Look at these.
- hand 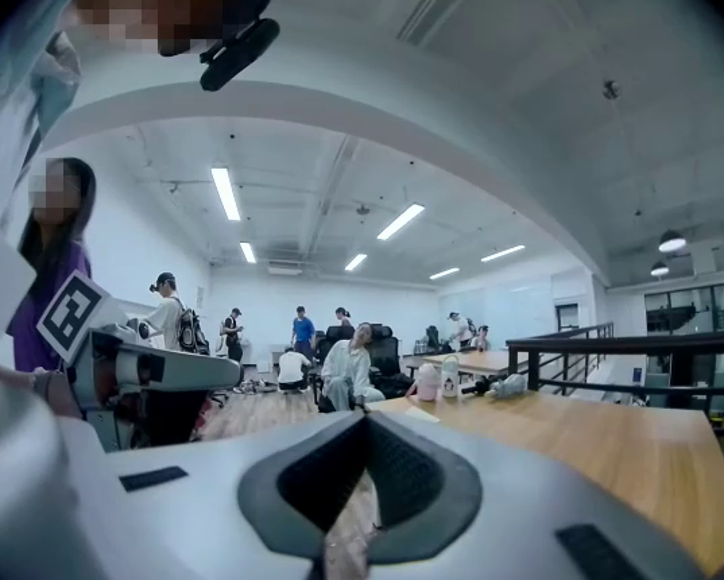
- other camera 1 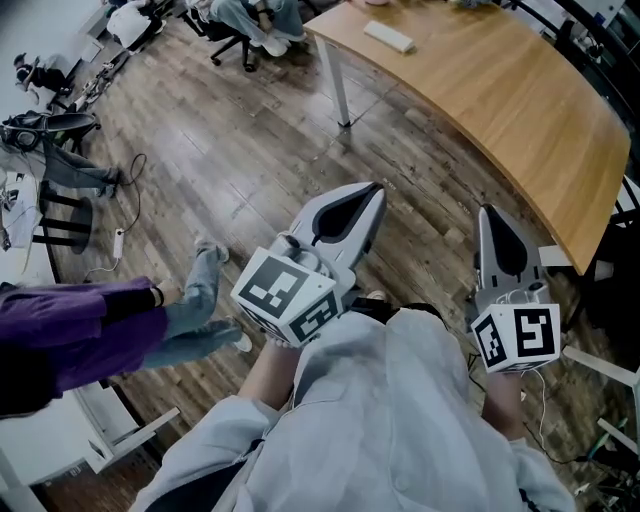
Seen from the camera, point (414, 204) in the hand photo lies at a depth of 2.71 m.
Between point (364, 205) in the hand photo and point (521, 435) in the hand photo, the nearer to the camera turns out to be point (521, 435) in the hand photo.
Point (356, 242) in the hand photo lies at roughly 5.45 m from the camera.
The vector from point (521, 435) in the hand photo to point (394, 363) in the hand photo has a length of 2.01 m.
